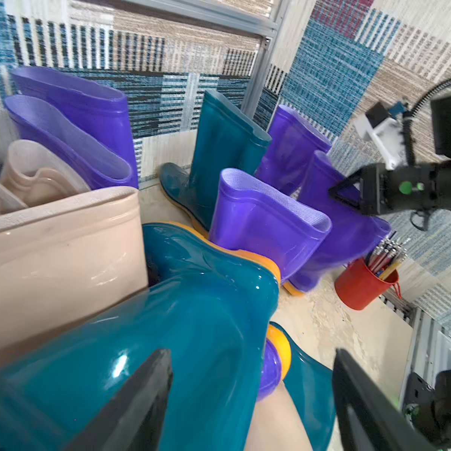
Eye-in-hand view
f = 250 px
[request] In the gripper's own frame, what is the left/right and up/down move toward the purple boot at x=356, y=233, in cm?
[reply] Right 15.9 centimetres and down 10.6 centimetres.
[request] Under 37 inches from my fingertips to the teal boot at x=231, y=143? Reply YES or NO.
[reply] YES.
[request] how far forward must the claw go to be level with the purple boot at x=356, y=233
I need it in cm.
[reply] 27.4 centimetres.
